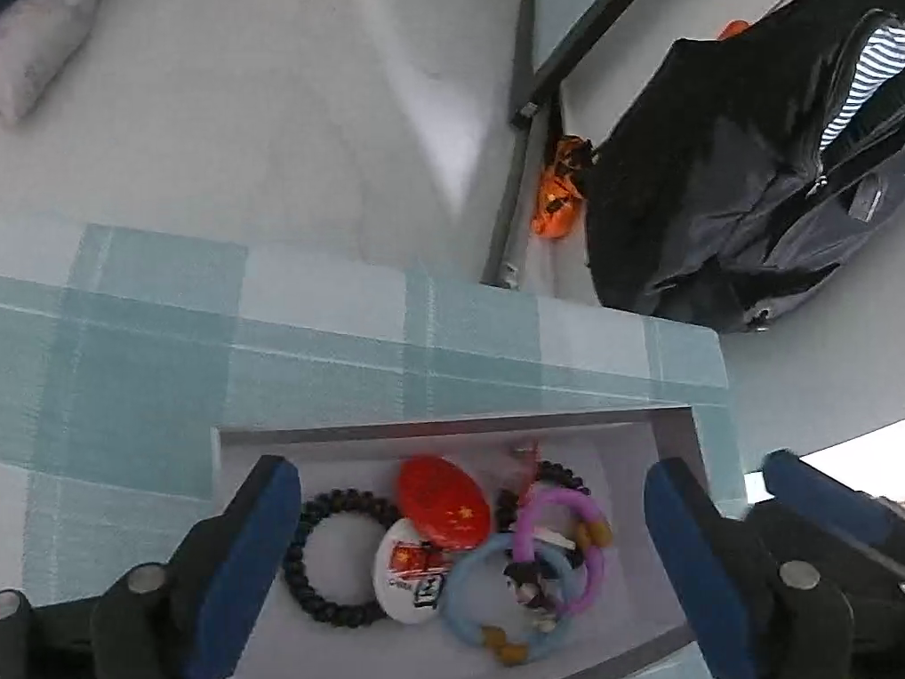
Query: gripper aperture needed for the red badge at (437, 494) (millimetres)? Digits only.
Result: 43
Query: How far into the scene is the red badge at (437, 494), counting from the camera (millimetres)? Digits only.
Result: 199
